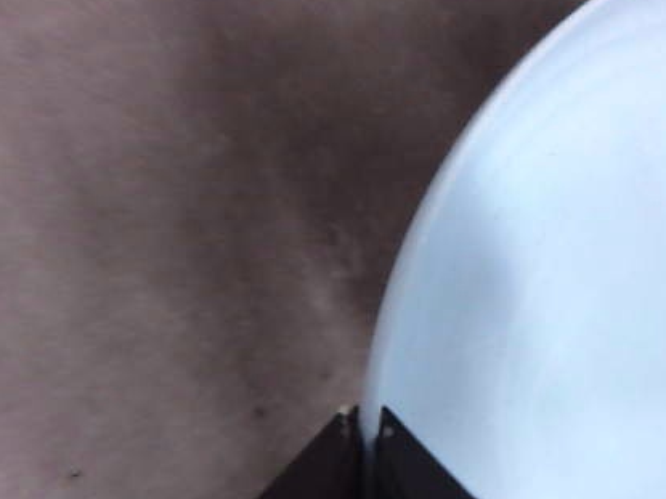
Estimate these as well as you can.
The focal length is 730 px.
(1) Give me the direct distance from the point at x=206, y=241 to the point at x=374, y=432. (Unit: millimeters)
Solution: 195mm.
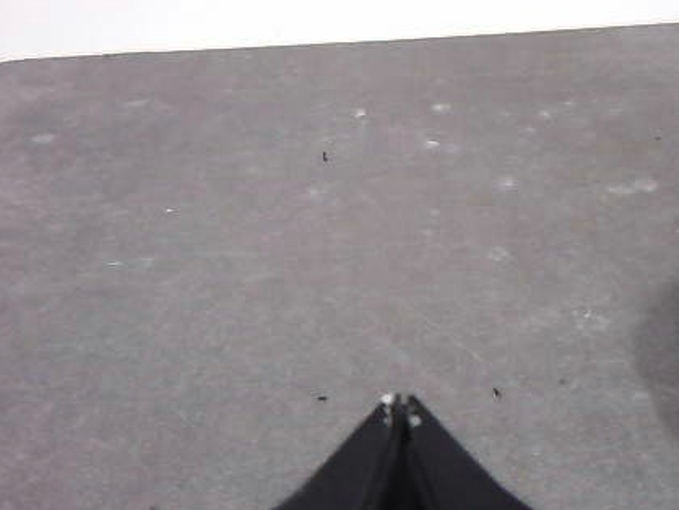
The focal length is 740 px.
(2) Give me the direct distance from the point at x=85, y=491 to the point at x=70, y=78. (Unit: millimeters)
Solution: 509mm.
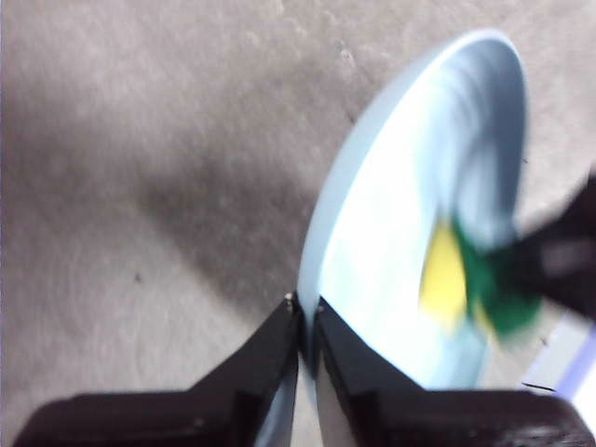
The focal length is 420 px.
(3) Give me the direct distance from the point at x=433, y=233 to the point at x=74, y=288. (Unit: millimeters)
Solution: 192mm.
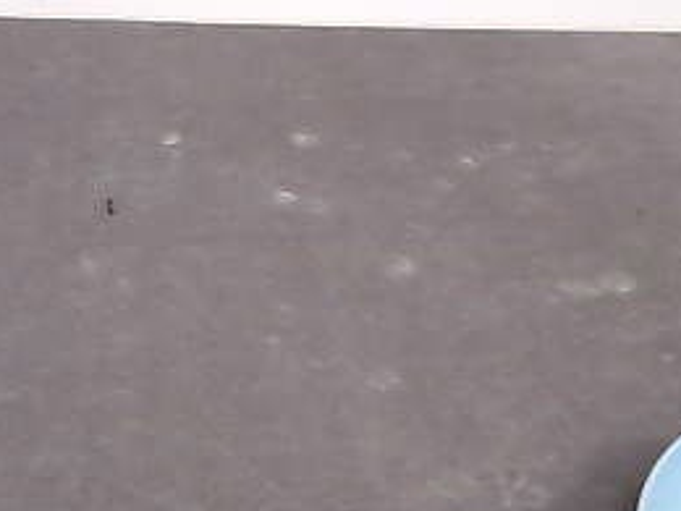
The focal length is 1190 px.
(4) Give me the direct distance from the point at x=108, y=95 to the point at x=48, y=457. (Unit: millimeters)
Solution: 321mm.
